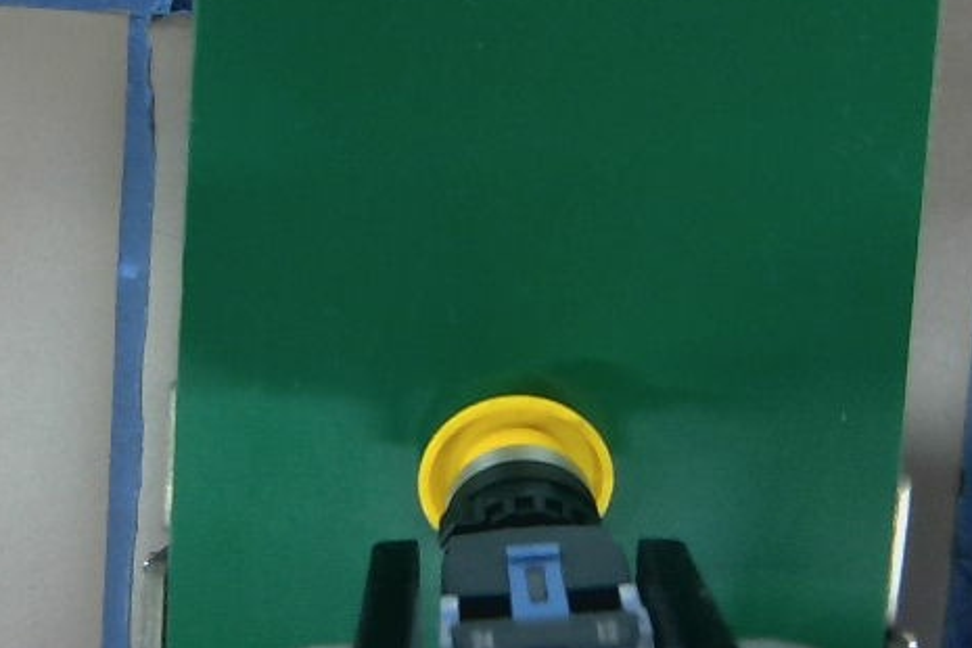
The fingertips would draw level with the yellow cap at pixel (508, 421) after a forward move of 3.3cm.
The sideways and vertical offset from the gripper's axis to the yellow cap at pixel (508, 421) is 0.1cm left and 2.1cm up.
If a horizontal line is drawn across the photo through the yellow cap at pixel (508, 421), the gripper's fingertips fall below it.
